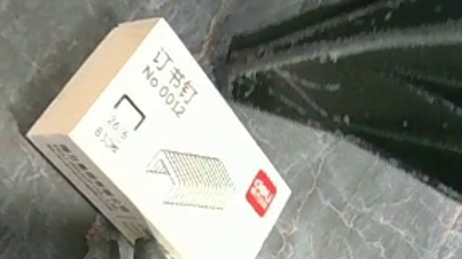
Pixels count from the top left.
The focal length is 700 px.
- estimated width of the small white printed staple box @ (139, 132): 3.4 cm
